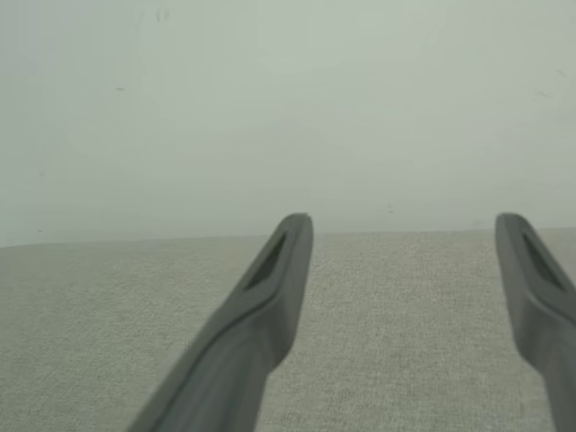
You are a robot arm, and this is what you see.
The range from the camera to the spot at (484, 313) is 32.5 cm.
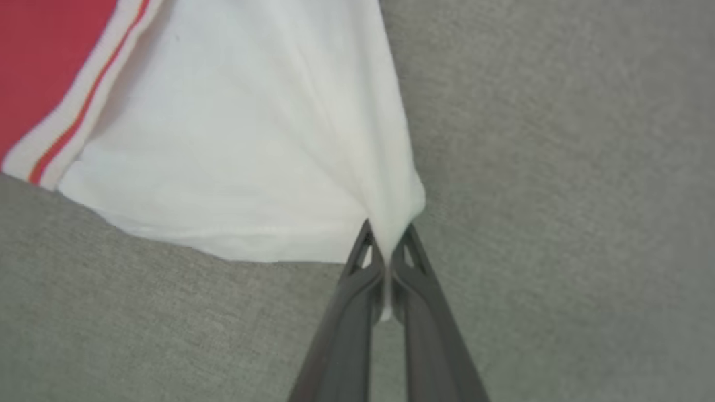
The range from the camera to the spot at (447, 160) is 13.3 cm.
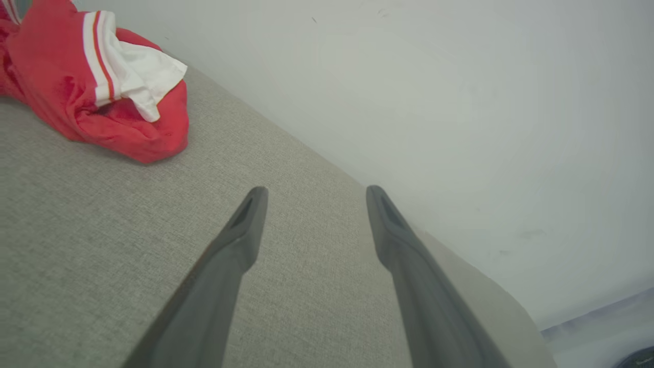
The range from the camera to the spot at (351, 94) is 59.4 cm.
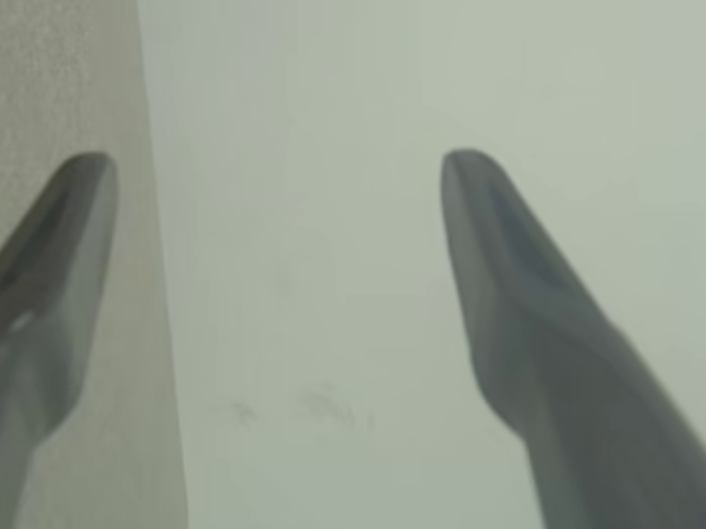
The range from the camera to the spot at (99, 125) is 34.1 cm.
